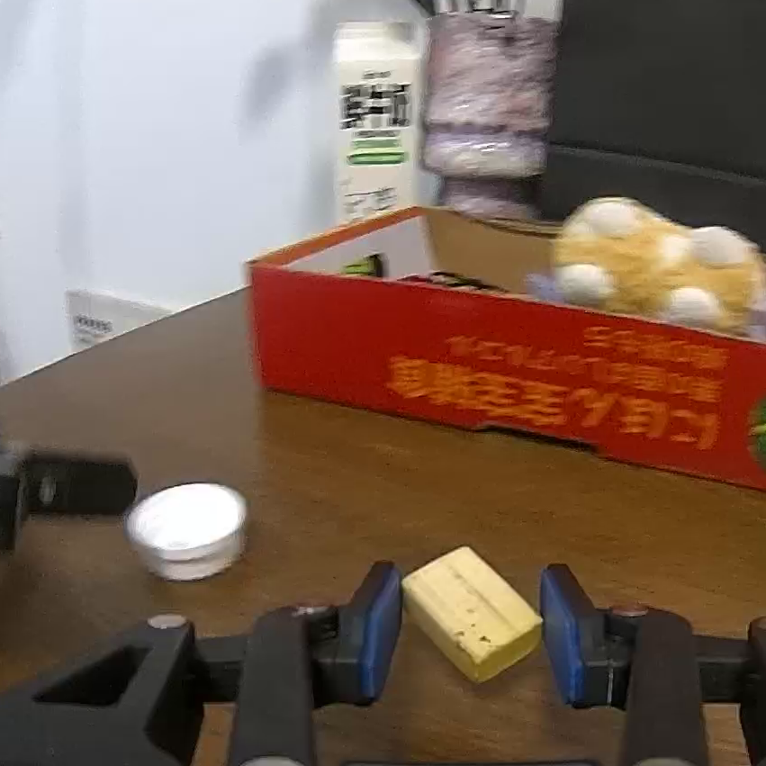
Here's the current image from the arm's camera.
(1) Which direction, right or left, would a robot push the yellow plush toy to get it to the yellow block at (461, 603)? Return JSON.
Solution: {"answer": "left"}
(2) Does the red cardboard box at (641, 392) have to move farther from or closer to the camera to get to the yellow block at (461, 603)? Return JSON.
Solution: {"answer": "closer"}
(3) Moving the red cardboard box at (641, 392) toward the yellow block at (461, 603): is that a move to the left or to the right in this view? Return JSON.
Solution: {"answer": "left"}
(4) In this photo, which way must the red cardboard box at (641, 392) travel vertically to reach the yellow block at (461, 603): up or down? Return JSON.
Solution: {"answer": "down"}
